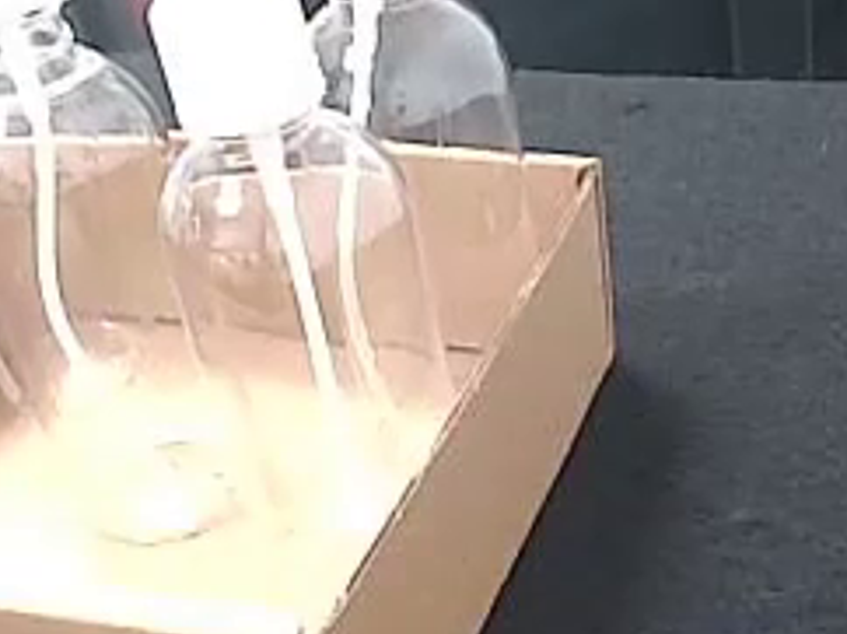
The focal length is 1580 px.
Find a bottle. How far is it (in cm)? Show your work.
Pixel: (288, 222)
Opposite edges: (161, 209), (370, 140)
Size in the image = √((370 − 161)² + (209 − 140)²) = 220 px
Actual size ≈ 3.6 cm
Distance from the camera = focal length × actual size / size in the image = 1580 × 3.6 / 220 = 25.9 cm
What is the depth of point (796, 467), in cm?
31.3
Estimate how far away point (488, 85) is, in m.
0.301
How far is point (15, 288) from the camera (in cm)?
29.9
